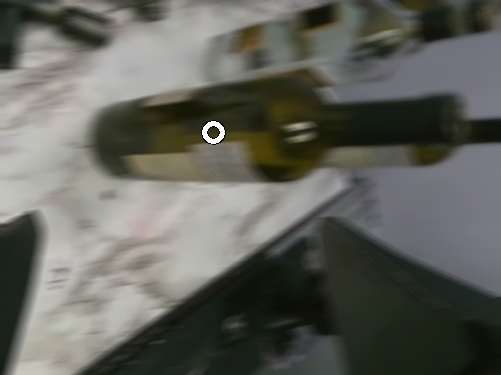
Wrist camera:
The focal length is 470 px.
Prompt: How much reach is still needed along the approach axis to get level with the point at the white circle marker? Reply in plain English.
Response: In the gripper's forward direction, the gap from the tips to the point at the white circle marker measures 14.0 centimeters.

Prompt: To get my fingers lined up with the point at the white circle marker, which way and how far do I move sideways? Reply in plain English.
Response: The arm's lateral step to align the jaws with the point at the white circle marker is 1.7 centimeters to the right.

